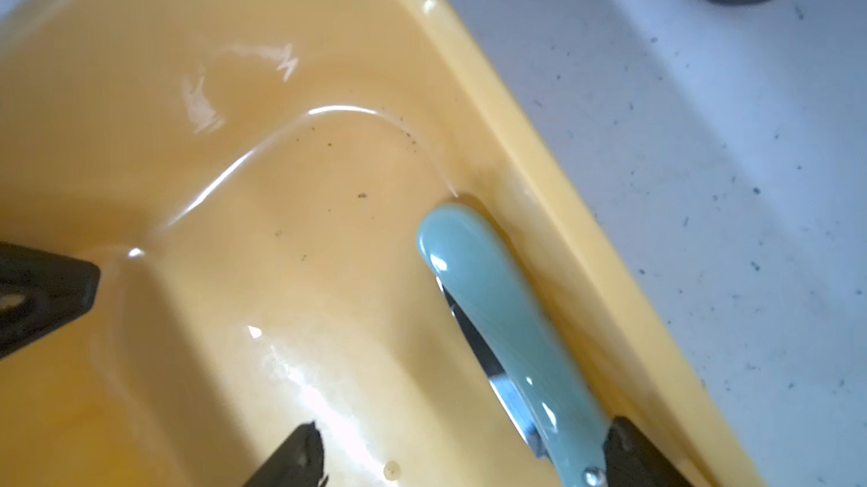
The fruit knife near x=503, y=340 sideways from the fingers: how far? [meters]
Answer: Estimate: 0.012 m to the right.
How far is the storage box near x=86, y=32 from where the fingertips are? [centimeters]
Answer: Around 11.3 cm, I'd say.
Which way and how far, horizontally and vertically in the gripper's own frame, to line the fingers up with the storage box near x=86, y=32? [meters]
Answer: It's 0.072 m to the left and 0.085 m up.
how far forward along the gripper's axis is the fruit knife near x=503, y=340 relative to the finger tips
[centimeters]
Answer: 2.5 cm more.
